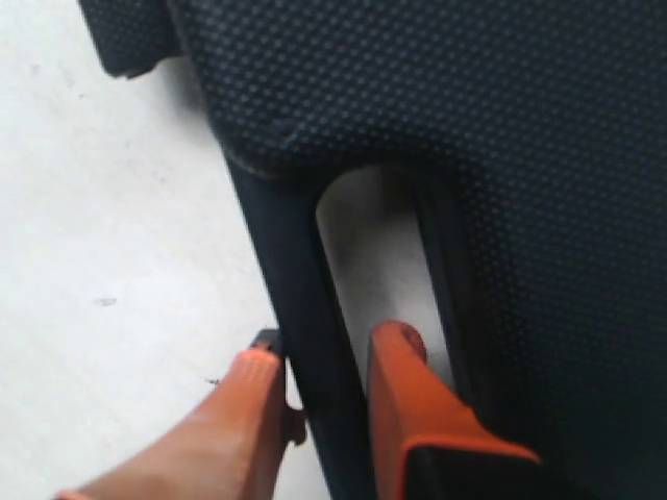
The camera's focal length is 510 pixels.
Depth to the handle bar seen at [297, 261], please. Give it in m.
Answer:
0.094 m from the camera.
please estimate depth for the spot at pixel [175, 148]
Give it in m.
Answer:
Looks like 0.114 m.
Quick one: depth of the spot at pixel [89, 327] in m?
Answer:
It's roughly 0.125 m from the lens.
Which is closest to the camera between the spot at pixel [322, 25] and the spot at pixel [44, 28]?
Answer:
The spot at pixel [322, 25] is nearer the lens.
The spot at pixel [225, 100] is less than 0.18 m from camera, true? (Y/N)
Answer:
Y
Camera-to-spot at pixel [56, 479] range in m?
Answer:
That's 0.136 m.
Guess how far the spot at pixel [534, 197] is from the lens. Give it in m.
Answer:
About 0.082 m.
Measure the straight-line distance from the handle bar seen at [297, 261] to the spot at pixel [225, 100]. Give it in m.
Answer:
Roughly 0.033 m in a straight line.
